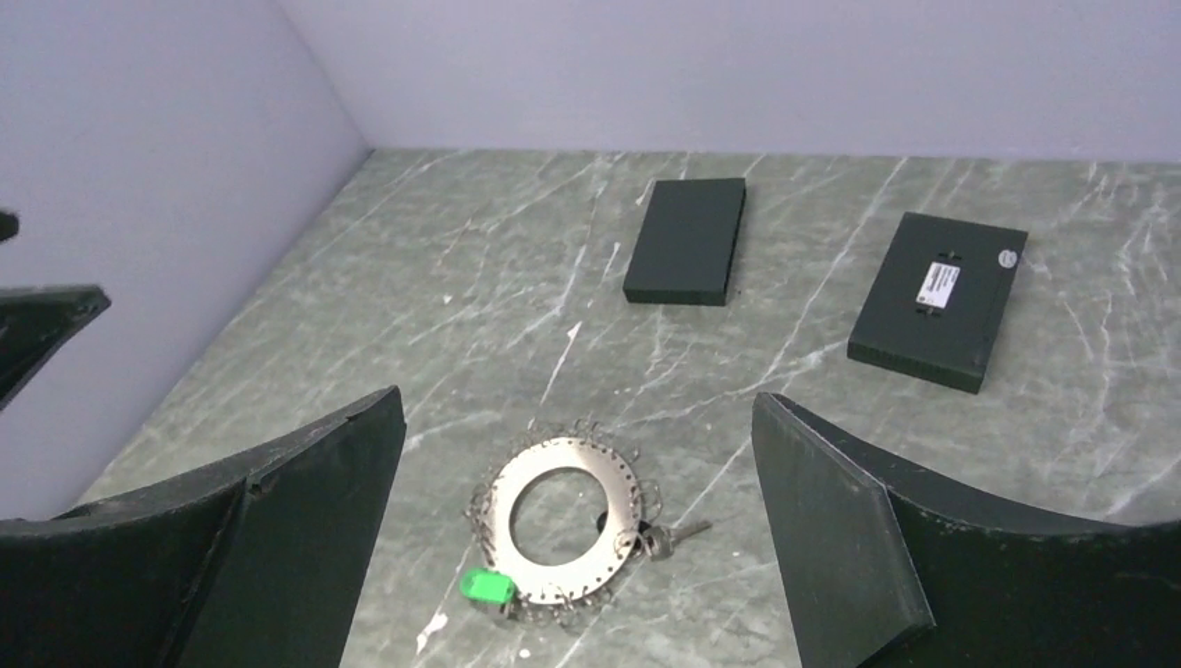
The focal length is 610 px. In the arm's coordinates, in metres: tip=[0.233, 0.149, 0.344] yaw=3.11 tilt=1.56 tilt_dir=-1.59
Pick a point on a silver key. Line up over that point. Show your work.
Silver key: pixel (670, 537)
Where the gripper would land: (745, 666)
Error right in the picture: about -0.045 m
Error up in the picture: about 0.090 m
Picture right, in the arm's axes = (cos(yaw), sin(yaw)) = (cos(3.11), sin(3.11)) = (-1.000, 0.032)
Picture up, in the arm's axes = (-sin(yaw), cos(yaw)) = (-0.032, -1.000)
Move = error right * picture right + error up * picture up = -0.045 * (-1.000, 0.032) + 0.090 * (-0.032, -1.000) = (0.042, -0.091) m
Target = tip + move = (0.233, 0.149) + (0.042, -0.091) = (0.275, 0.058) m
Distance to move = sqrt(0.042^2 + (-0.091)^2) = 0.100 m
Lined up before the move (within 0.02 m)? 0.100 >= 0.02, so no
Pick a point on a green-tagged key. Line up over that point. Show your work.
Green-tagged key: pixel (483, 586)
Where the gripper would land: (745, 666)
Error right in the picture: about -0.191 m
Error up in the picture: about 0.061 m
Picture right, in the arm's axes = (cos(yaw), sin(yaw)) = (cos(3.11), sin(3.11)) = (-1.000, 0.032)
Picture up, in the arm's axes = (-sin(yaw), cos(yaw)) = (-0.032, -1.000)
Move = error right * picture right + error up * picture up = -0.191 * (-1.000, 0.032) + 0.061 * (-0.032, -1.000) = (0.189, -0.067) m
Target = tip + move = (0.233, 0.149) + (0.189, -0.067) = (0.422, 0.082) m
Distance to move = sqrt(0.189^2 + (-0.067)^2) = 0.201 m
Lined up before the move (within 0.02 m)? 0.201 >= 0.02, so no
